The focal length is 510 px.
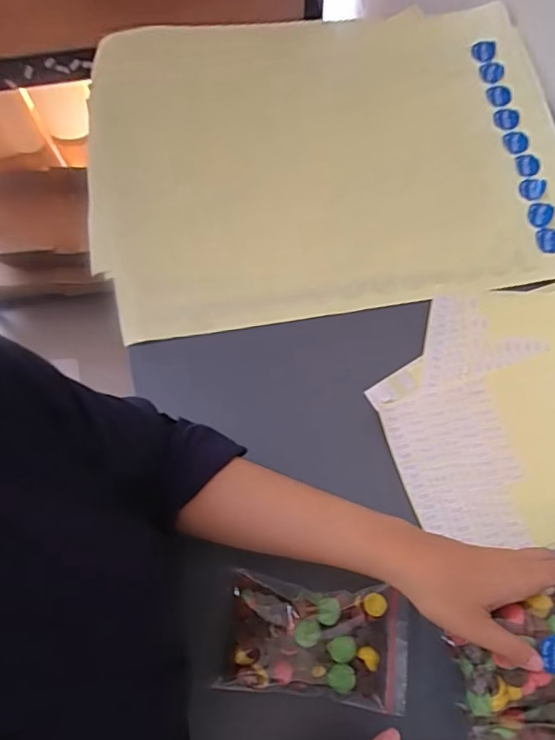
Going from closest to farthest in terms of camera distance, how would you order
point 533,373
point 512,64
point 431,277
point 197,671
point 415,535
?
point 415,535
point 197,671
point 533,373
point 431,277
point 512,64

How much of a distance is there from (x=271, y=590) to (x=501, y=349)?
0.312 m

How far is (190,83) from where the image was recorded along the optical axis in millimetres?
675

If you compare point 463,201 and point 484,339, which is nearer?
point 484,339

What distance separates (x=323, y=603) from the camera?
1.196 feet

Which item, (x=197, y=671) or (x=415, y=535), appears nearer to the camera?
(x=415, y=535)

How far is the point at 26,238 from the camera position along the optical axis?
143.6 cm

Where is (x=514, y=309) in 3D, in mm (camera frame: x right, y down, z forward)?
(236, -54, 508)

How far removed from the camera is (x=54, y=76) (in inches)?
41.05

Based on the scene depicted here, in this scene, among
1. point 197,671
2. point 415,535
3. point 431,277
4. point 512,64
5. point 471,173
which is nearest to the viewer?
point 415,535

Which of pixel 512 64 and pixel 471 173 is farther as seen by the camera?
pixel 512 64

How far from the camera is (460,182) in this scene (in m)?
0.574

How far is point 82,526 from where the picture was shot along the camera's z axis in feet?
1.121

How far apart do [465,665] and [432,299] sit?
337 mm

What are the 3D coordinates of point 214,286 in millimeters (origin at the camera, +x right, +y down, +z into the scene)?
(-58, -73, 531)

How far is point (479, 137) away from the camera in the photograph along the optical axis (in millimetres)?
604

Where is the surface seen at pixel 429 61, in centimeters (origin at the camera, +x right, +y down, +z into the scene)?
(18.0, -34.2, 66.0)

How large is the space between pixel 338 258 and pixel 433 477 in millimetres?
239

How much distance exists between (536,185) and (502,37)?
0.210 m

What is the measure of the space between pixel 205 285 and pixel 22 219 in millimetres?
1108

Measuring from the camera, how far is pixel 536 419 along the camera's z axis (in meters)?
0.456

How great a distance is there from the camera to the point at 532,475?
0.432 meters

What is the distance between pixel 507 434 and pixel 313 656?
0.854 feet
